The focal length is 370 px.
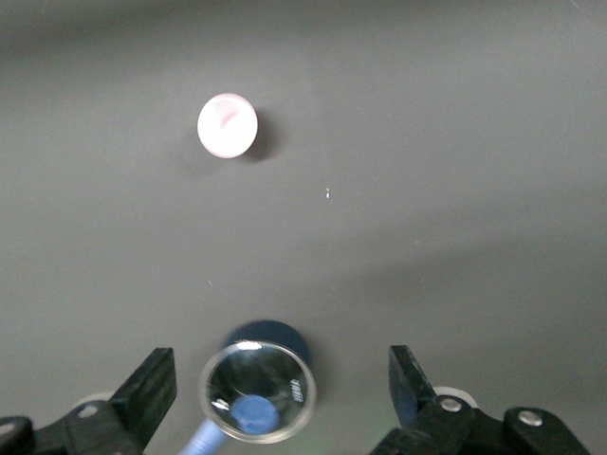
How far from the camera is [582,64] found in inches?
21.06

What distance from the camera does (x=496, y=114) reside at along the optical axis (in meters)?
0.550

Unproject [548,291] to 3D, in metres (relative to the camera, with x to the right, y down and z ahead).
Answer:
(0.405, 0.100, 0.609)

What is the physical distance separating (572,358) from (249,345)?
55.7 centimetres

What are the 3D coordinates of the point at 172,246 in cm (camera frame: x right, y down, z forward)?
(-21.6, 2.5, 59.0)

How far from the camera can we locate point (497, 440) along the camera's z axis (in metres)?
0.098

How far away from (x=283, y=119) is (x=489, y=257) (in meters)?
0.397

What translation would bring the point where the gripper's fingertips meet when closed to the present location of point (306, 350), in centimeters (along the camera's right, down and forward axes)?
(1.1, 13.7, 45.3)

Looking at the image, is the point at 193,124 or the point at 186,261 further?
the point at 186,261

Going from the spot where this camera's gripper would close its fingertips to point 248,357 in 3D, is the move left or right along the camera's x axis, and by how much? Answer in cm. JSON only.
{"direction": "left", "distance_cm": 7.6}

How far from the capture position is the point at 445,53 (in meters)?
0.532

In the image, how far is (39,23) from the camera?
522mm

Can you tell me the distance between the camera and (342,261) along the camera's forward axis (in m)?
0.597

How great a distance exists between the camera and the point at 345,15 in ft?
1.710

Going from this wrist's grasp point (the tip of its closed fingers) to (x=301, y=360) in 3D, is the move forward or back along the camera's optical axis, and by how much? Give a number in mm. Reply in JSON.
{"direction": "forward", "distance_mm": 383}

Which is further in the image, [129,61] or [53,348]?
[53,348]

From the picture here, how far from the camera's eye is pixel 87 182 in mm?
568

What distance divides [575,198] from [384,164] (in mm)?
310

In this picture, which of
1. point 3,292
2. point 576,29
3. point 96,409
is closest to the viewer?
point 96,409

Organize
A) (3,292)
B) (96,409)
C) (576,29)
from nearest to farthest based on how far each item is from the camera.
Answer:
(96,409), (576,29), (3,292)

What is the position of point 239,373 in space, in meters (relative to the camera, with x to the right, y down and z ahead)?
(-0.102, 0.215, 0.557)

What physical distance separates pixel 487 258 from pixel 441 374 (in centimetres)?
21.9

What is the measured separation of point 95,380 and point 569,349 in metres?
0.828

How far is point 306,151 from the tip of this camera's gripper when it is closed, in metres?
0.438

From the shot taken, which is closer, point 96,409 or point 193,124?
point 96,409

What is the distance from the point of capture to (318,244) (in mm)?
591

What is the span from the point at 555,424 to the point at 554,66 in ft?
1.995
